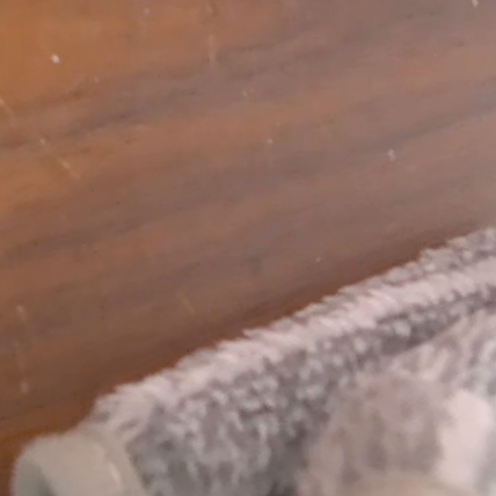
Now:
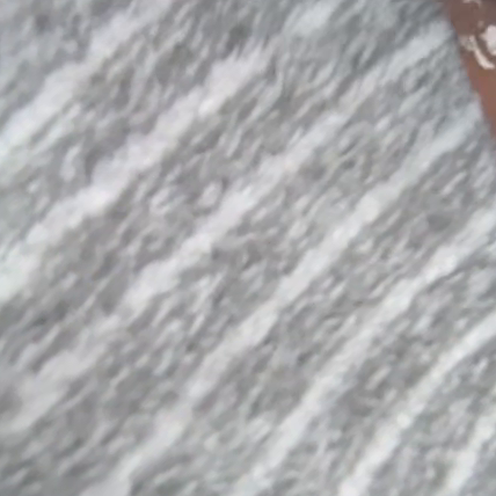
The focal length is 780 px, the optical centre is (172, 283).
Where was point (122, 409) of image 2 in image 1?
moved
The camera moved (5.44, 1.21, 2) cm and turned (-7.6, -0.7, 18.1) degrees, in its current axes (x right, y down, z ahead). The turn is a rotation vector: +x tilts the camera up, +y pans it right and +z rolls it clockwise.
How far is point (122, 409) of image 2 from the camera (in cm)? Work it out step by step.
In image 1: it moved, so can't triangulate
Depth by eye ≈ 9.4 cm
